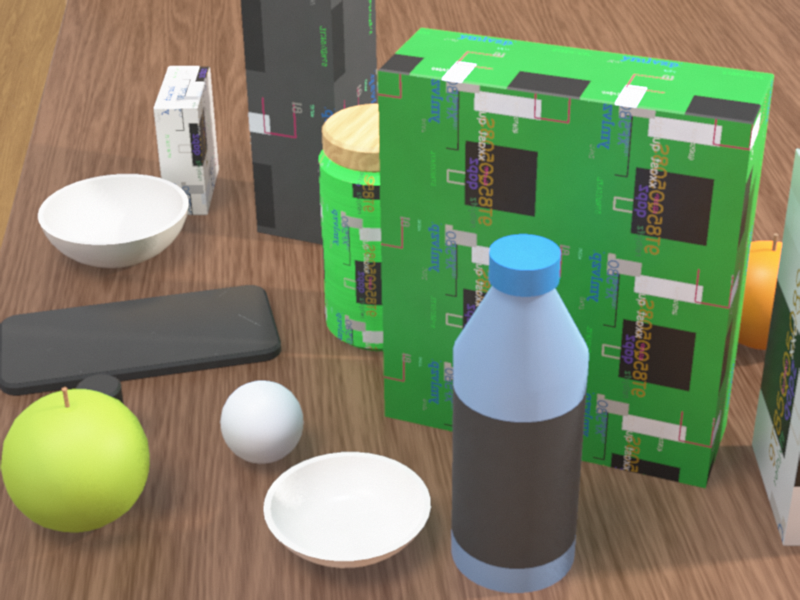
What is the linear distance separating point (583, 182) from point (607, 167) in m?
0.014

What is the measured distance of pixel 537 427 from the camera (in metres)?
0.614

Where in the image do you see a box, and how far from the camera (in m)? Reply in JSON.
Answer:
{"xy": [188, 134], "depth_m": 0.948}

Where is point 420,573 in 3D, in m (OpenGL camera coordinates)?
(0.010, -0.130, -0.676)

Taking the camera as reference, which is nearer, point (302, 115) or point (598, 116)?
point (598, 116)

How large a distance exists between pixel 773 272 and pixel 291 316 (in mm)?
285

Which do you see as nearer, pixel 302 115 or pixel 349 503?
pixel 349 503

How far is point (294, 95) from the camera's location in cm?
89.2

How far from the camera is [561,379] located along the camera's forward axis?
607mm

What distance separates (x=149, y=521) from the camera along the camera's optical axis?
710mm

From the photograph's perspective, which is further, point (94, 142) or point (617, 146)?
point (94, 142)

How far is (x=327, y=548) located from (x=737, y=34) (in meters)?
0.744

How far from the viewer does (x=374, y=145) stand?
30.20 inches

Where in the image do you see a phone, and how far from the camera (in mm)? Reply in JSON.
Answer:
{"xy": [137, 339], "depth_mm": 835}

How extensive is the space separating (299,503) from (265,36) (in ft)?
1.034

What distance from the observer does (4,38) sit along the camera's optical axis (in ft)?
9.493

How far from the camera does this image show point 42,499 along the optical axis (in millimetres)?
668

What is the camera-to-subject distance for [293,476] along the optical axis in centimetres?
70.9

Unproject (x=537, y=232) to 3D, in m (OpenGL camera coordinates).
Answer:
(0.066, 0.032, -0.686)
